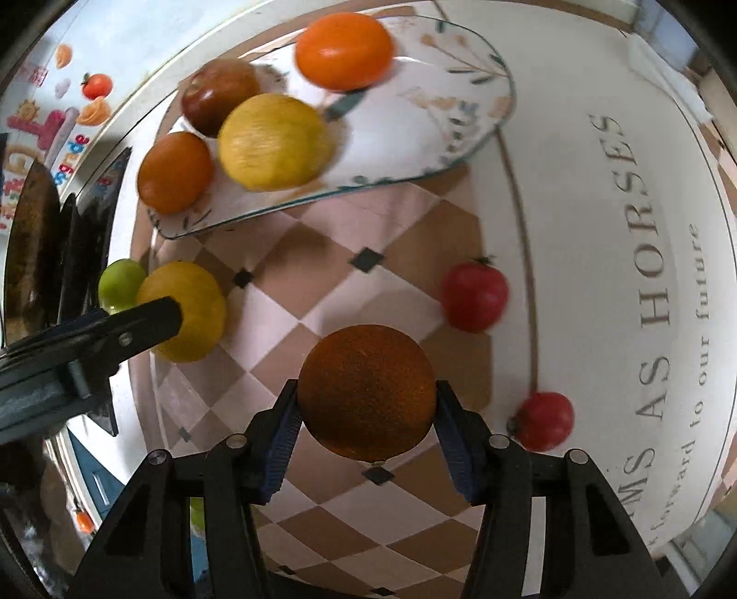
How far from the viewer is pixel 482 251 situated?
0.131 metres

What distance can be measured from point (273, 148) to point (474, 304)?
112 millimetres

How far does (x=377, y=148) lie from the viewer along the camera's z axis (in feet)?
0.454

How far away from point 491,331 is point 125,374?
1.116 ft

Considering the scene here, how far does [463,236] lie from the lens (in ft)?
0.440

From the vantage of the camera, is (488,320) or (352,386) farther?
(488,320)

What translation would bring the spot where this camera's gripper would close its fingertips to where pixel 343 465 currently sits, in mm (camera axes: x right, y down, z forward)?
(-15, 52, 19)

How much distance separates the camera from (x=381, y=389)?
0.088 m

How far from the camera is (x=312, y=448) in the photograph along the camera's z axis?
154 mm

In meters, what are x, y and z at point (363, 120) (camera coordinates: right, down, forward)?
(-0.002, -0.115, 0.142)

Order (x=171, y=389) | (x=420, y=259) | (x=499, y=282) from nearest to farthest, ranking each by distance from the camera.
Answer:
(x=499, y=282) < (x=420, y=259) < (x=171, y=389)

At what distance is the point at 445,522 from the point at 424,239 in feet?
0.533

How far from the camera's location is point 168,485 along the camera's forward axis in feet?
0.164

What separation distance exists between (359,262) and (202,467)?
0.120 metres

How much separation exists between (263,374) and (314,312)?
52 millimetres

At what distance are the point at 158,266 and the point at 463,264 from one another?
24.3 centimetres

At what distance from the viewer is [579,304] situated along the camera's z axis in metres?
0.116

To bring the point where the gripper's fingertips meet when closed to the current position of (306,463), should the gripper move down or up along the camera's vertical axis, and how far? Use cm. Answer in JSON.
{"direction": "down", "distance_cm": 5.6}

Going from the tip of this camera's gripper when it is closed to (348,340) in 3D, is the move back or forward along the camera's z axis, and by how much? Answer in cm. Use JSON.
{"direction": "back", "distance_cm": 3.0}

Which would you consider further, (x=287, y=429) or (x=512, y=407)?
(x=512, y=407)

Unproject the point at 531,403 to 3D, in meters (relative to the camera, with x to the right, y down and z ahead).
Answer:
(0.074, 0.041, 0.108)

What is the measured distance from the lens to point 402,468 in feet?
0.456

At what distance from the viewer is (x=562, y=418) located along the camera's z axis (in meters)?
0.098

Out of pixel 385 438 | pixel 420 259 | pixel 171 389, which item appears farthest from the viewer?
pixel 171 389

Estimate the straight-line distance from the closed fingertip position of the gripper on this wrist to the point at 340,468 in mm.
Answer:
61

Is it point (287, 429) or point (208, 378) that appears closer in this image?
point (287, 429)

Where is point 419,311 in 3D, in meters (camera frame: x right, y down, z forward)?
(0.026, -0.001, 0.140)
